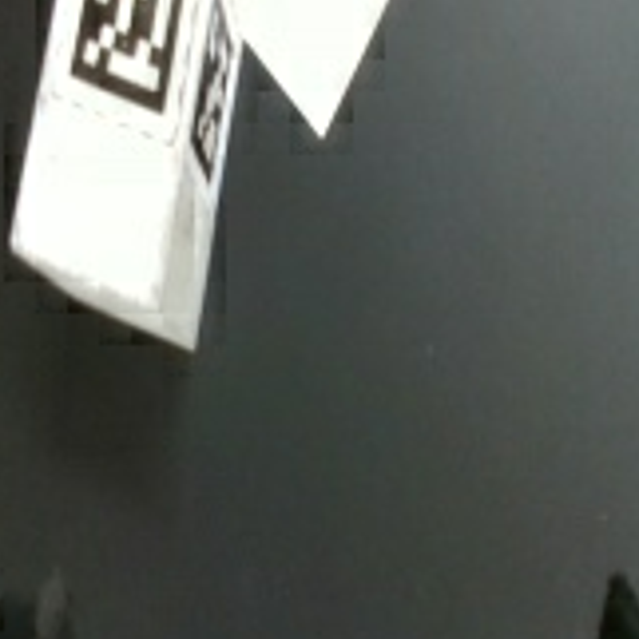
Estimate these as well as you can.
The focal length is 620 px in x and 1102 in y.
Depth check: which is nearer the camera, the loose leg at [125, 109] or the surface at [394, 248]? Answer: The loose leg at [125, 109]
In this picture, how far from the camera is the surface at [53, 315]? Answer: About 0.149m
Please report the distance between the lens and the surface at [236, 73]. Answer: About 0.149m
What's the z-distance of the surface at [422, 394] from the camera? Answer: About 0.143m
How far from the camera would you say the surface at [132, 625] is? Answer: About 0.142m
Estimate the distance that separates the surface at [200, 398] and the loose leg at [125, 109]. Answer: About 0.043m
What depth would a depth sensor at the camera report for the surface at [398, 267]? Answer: About 0.146m
